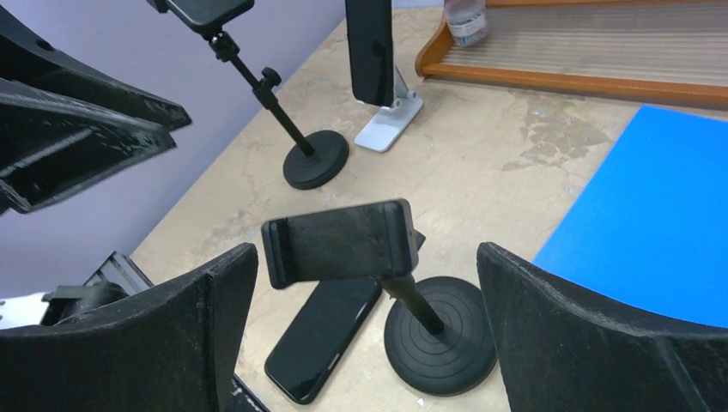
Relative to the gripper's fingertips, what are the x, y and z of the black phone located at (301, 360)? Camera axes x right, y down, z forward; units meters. (-0.072, 0.142, 0.245)
